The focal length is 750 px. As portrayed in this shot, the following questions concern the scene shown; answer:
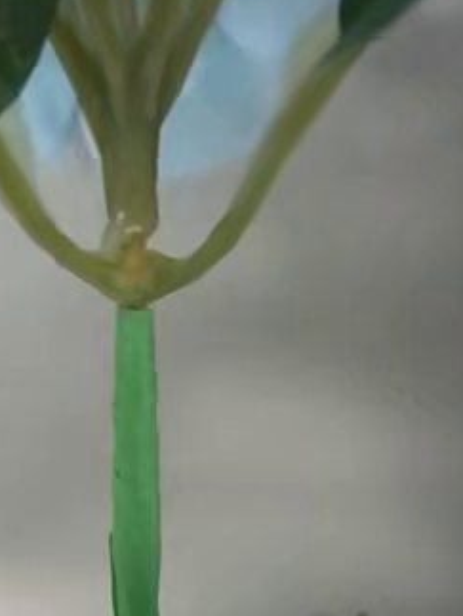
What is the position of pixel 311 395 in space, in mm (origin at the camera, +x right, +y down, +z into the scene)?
(14, 16, 134)

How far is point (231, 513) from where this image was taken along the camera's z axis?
129 millimetres

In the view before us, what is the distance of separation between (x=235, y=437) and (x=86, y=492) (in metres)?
0.028

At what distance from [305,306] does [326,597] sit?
0.052 metres

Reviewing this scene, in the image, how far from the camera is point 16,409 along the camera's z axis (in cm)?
12.3

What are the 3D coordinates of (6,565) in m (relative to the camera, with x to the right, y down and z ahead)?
(-0.038, 0.044, 0.120)

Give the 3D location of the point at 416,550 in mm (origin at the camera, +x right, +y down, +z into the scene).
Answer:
(33, 44, 135)

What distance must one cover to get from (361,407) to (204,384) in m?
0.028

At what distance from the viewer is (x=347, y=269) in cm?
13.8

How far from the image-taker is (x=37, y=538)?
0.122 metres

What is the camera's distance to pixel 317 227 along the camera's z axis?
0.451 ft

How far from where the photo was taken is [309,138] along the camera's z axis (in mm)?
139

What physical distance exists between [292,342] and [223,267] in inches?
0.70

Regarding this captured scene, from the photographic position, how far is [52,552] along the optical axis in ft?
0.401

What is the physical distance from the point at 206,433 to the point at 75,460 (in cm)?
2.3

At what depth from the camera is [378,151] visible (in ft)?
0.462

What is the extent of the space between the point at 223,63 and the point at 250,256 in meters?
0.033

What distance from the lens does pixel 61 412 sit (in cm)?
12.5
